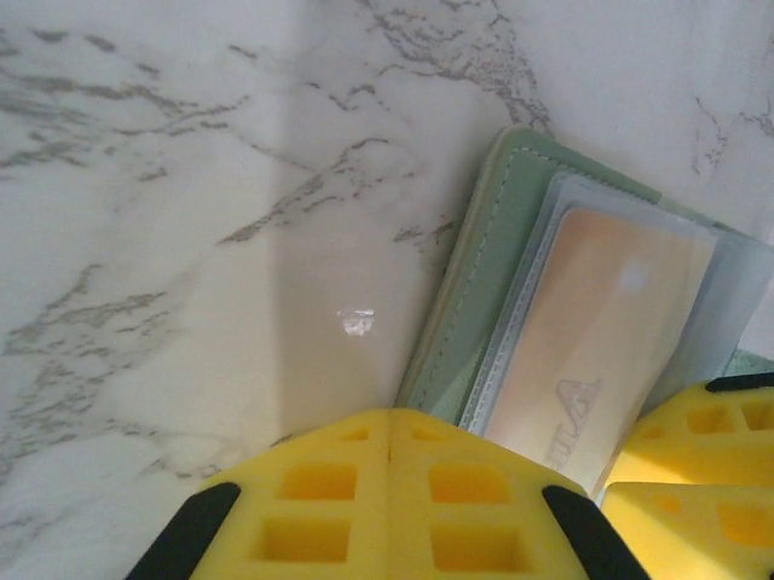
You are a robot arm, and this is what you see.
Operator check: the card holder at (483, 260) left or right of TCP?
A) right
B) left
A
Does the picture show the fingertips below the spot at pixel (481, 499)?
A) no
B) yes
A
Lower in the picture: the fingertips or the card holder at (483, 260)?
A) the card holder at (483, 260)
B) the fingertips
B
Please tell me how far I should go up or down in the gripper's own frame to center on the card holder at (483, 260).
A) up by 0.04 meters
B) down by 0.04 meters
A
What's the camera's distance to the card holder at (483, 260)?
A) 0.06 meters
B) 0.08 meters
B
